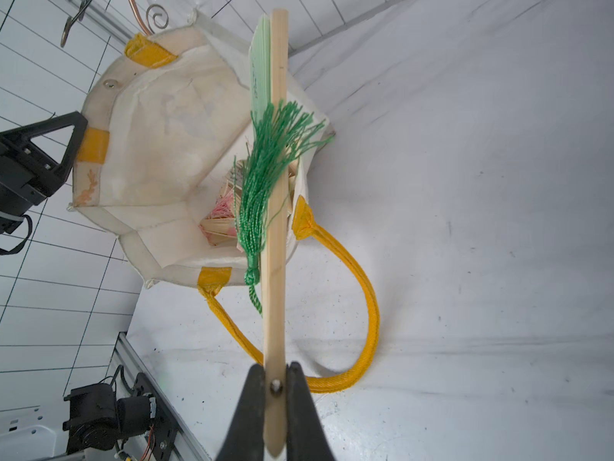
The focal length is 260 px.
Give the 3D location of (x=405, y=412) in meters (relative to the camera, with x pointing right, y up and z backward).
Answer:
(0.092, -0.161, -0.258)

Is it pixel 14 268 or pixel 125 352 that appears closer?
pixel 14 268

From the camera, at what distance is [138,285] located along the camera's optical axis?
0.718 metres

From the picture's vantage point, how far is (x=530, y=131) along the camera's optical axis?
0.272m

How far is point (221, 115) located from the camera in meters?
0.409

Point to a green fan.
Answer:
(274, 239)

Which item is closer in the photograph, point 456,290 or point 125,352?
point 456,290

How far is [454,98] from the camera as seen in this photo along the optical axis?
325mm

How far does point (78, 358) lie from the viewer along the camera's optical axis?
0.620 metres

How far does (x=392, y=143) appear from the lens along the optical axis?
13.99 inches

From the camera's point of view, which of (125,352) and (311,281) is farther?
(125,352)

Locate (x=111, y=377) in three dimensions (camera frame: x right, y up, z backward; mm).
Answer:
(-529, -371, -639)

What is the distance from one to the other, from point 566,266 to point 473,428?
0.143 m

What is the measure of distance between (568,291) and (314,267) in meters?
0.240

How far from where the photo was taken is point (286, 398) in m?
0.082

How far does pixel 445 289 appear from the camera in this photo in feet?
0.890

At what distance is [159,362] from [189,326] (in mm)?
122

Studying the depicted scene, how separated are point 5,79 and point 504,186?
0.901 meters
